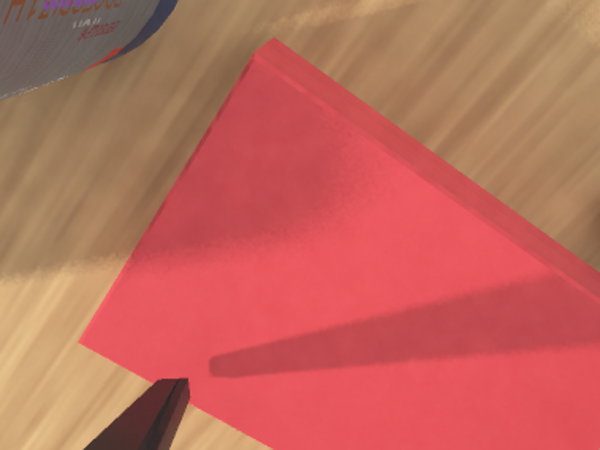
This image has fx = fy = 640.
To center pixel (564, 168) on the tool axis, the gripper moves 3 centimetres right and 4 centimetres up.
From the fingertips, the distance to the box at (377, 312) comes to 2 centimetres.
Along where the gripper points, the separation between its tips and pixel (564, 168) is 3 centimetres.
